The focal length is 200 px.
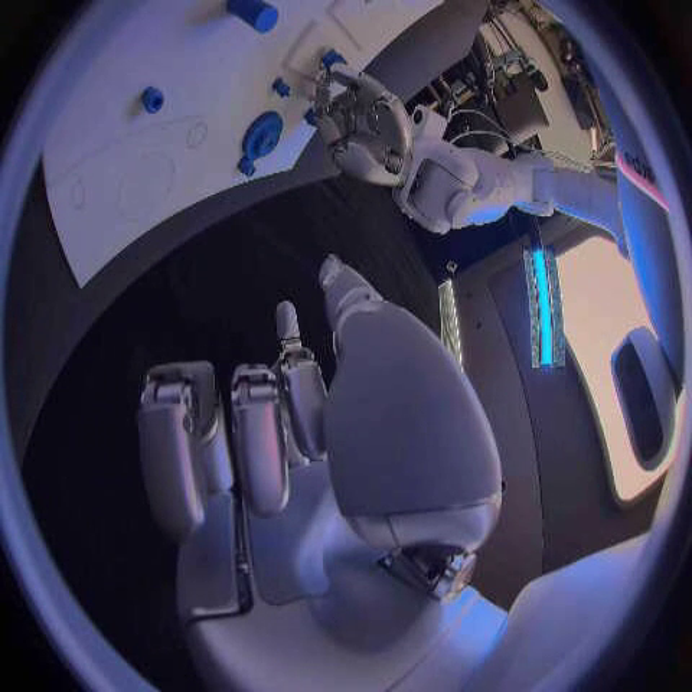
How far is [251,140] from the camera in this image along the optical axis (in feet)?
0.563

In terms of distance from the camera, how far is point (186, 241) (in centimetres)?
23.9

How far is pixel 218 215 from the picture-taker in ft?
0.921

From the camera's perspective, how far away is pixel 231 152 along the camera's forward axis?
0.562ft
